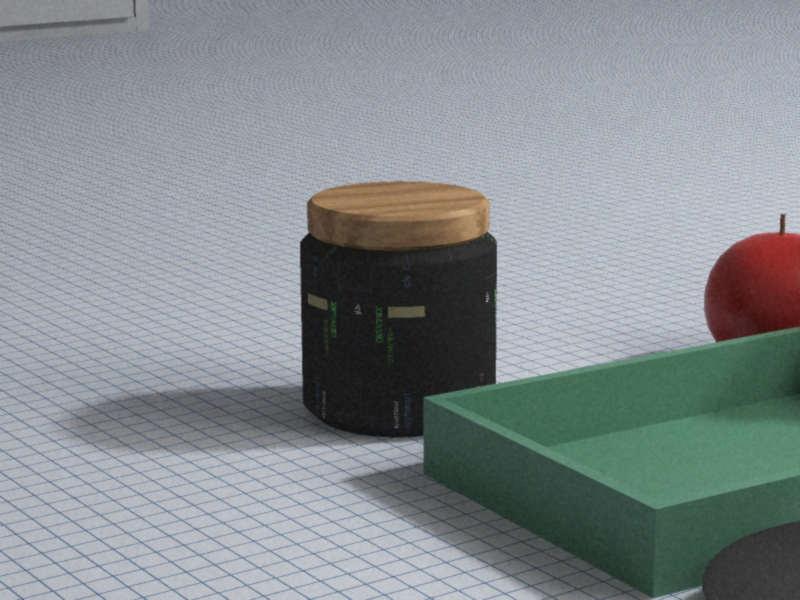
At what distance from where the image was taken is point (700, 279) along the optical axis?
110.9 cm

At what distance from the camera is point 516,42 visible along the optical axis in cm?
217.6

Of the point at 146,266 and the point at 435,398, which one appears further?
the point at 146,266

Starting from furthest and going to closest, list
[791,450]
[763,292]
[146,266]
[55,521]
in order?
[146,266], [763,292], [791,450], [55,521]

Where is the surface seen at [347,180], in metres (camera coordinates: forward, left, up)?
(1.400, 0.038, 0.086)

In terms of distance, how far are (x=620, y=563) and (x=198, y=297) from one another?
44.5 centimetres

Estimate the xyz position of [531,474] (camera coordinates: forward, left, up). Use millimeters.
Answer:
(724, -49, -65)

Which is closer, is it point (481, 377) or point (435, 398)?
point (435, 398)

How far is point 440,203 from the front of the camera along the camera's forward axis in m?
0.838

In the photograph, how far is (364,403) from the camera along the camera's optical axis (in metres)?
0.831

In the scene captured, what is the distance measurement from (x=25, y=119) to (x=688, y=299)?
790 millimetres

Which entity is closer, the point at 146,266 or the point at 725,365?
the point at 725,365

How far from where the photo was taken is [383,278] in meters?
0.815

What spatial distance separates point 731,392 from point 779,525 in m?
0.185

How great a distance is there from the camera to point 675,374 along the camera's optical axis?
2.773 feet

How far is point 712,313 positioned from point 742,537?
248 millimetres

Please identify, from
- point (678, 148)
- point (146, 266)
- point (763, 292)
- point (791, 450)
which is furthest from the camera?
point (678, 148)

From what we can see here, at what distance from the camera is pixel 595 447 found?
0.815m

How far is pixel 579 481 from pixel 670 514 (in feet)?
0.145

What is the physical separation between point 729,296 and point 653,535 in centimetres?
26.5

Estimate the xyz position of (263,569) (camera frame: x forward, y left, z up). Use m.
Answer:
(0.696, 0.049, -0.097)

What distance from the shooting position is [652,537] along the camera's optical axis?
26.17 inches

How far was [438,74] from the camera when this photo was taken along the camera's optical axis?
1929 mm
